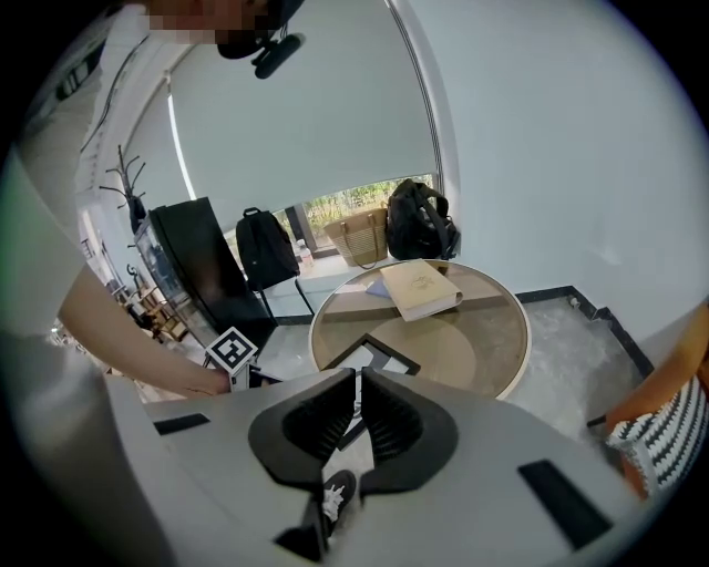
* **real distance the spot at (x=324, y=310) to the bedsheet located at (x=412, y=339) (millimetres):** Not found
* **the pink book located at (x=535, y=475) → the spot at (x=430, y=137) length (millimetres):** Not visible
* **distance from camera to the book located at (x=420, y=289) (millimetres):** 450
